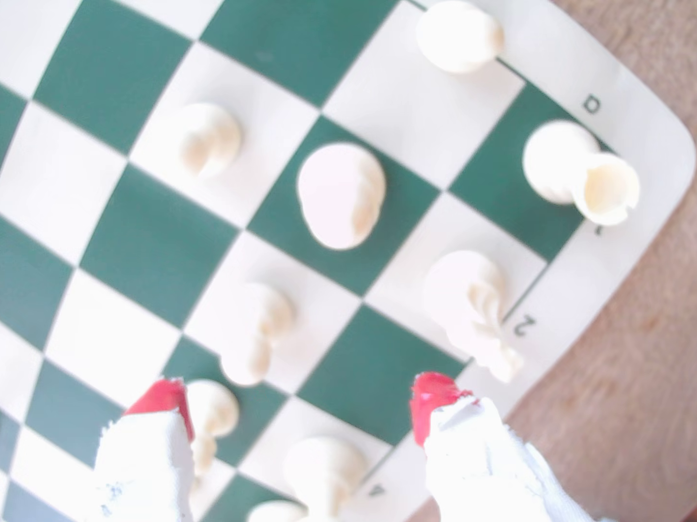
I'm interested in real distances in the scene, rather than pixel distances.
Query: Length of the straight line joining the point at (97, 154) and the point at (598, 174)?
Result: Best guess: 126 mm.
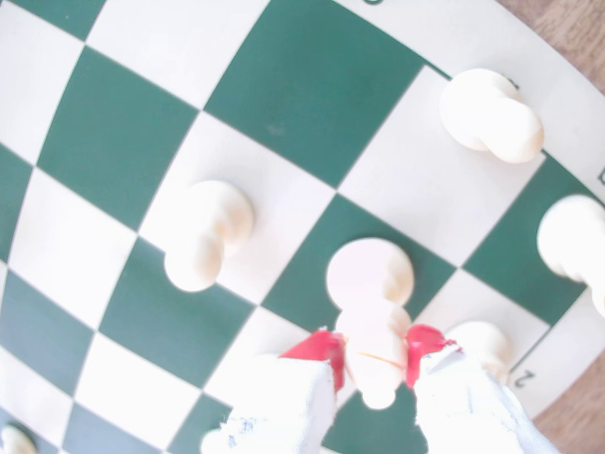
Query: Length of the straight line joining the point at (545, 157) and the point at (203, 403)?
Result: Best guess: 121 mm.
